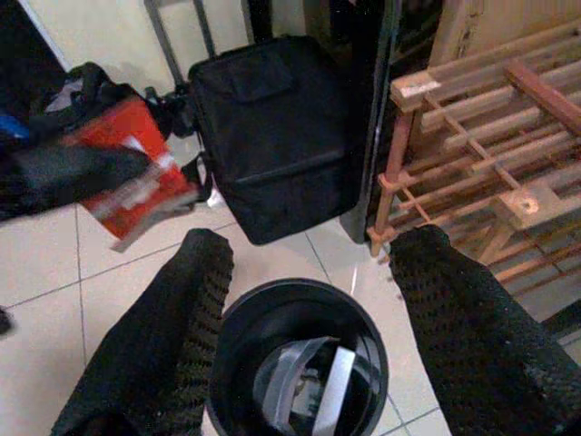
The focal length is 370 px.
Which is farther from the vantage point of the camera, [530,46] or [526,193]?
[530,46]

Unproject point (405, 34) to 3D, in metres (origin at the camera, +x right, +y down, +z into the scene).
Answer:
(0.144, -0.226, 0.460)

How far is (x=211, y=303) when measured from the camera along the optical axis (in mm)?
82

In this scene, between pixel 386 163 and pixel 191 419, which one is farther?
pixel 386 163

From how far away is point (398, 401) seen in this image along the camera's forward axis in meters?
0.645

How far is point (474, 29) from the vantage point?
497mm

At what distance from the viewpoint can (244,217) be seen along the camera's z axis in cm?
77.8

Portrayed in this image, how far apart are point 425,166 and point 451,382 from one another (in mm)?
567

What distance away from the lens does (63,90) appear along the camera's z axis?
3.028 ft

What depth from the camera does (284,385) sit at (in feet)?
1.964

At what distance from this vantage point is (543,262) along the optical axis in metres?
0.615

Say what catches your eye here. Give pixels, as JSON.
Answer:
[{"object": "thin red wrapper", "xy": [135, 185]}, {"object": "black bag", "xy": [272, 128]}]

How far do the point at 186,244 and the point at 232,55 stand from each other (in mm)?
898

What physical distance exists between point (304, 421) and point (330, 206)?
42.2 centimetres

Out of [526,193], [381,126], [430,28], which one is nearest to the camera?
[526,193]

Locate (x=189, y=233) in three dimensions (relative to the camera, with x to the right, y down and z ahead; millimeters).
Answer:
(-27, 5, 97)

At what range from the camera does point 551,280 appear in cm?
66.1

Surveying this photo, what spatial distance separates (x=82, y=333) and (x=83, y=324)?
19 millimetres
